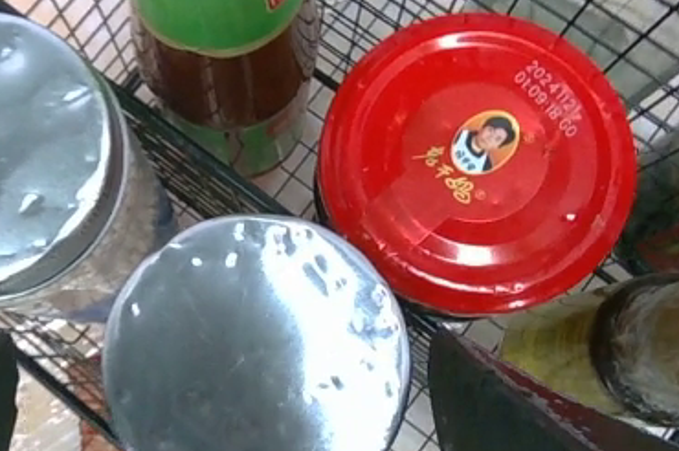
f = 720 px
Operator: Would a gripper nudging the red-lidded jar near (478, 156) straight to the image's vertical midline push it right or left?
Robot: left
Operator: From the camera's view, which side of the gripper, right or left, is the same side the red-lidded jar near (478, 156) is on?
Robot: right
